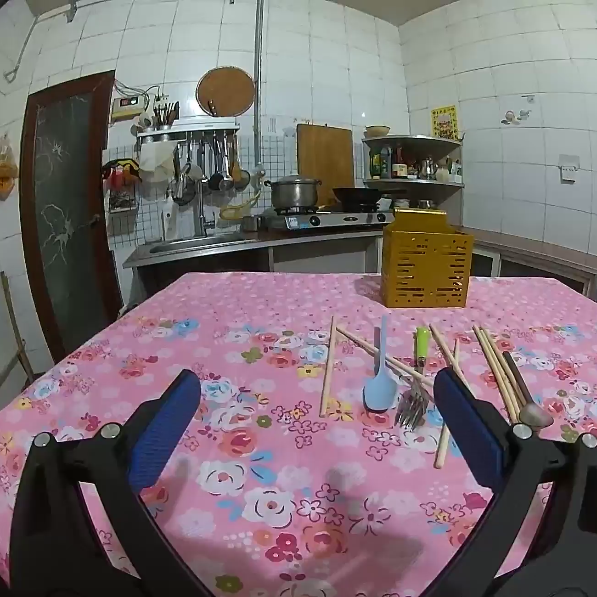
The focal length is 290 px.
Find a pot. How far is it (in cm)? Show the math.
Location: (291, 191)
Endpoints: (271, 192), (317, 189)
Size in pixels = √((317 - 271)² + (192 - 189)²) = 46 px
True size ≈ 23.3 cm
Depth = focal length × true size / size in pixels = 290 × 23.3 / 46 = 146.9 cm
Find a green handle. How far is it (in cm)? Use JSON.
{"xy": [421, 334], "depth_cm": 35.1}
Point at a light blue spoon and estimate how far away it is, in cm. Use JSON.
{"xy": [380, 390], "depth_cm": 25.8}
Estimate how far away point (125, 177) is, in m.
1.188
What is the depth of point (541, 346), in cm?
30.6
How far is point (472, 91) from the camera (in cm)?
142.8
